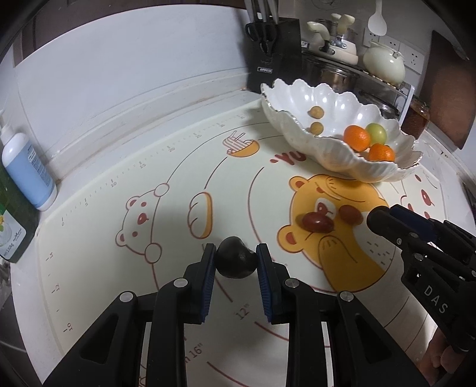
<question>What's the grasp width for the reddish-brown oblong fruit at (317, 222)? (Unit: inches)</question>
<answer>0.8 inches</answer>
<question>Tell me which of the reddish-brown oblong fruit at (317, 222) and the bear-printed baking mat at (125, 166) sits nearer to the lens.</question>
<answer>The reddish-brown oblong fruit</answer>
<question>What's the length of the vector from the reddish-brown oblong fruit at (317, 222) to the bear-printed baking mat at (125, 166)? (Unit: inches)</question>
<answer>10.2 inches</answer>
